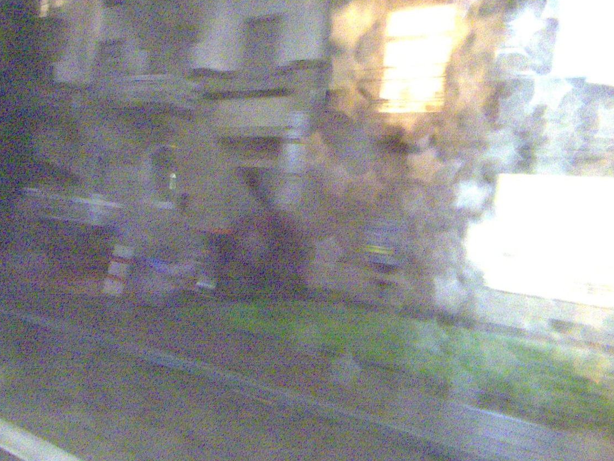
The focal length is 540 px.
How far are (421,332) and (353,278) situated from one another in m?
5.42

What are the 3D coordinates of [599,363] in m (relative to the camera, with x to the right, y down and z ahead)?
(4.06, 1.77, 7.20)

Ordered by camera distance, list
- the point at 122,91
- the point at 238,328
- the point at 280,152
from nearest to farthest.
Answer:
the point at 238,328, the point at 280,152, the point at 122,91

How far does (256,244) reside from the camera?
488 inches

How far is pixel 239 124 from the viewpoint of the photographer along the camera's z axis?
15932mm

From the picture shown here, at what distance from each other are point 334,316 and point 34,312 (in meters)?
4.48

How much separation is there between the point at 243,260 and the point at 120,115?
829 centimetres

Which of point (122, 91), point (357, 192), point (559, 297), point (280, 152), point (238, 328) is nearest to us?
point (238, 328)

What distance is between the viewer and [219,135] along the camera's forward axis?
1650cm

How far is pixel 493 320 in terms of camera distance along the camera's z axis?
11.2 meters

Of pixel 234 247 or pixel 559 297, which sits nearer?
pixel 559 297

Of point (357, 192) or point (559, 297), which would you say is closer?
point (559, 297)

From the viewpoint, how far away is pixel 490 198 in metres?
11.5

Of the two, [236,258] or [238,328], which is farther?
[236,258]

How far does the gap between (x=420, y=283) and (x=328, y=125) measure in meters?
4.76

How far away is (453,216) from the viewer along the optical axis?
12.0 meters

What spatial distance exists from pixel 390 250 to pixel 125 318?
6427mm

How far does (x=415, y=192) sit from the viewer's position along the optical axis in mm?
12627

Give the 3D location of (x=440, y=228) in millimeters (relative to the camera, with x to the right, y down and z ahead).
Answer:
(3048, -32, 12120)

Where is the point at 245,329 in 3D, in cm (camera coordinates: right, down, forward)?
(-85, 134, 766)

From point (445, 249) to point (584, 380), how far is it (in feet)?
19.9

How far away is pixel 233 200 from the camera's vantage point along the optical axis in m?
17.2

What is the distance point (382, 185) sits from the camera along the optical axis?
1318 centimetres
